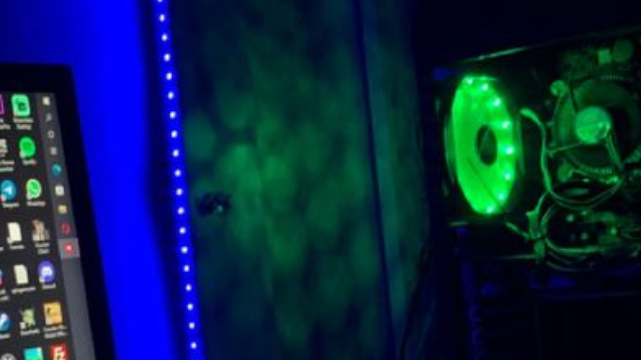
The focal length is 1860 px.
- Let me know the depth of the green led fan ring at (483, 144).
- The green led fan ring at (483, 144) sits about 1.397 meters away.
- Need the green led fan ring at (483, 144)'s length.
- Estimated 0.106 meters.
